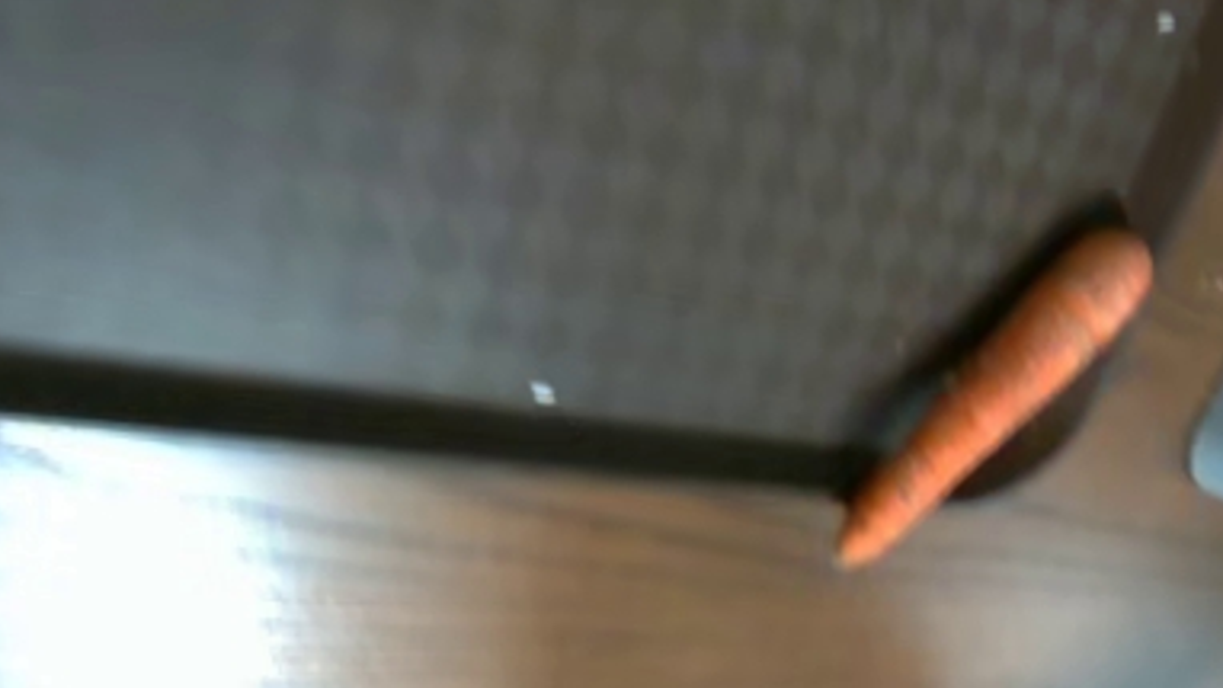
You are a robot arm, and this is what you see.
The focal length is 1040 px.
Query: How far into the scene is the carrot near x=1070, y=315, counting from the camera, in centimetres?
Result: 30.8 centimetres
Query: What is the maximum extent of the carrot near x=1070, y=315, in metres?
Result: 0.129 metres
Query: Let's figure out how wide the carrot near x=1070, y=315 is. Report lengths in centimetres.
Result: 2.4 centimetres
